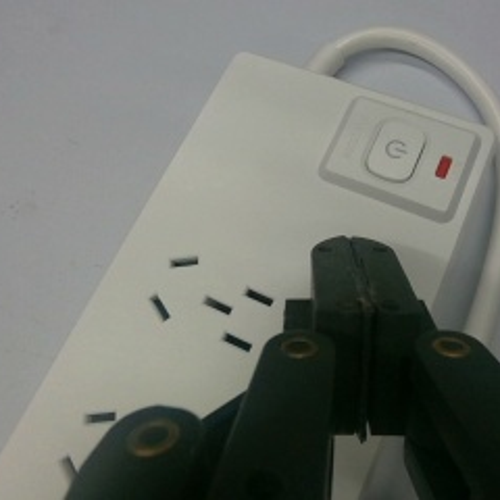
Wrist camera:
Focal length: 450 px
the power button est. width:
13 millimetres
the power button depth (from camera):
124 millimetres
the power strip camera depth:
127 millimetres
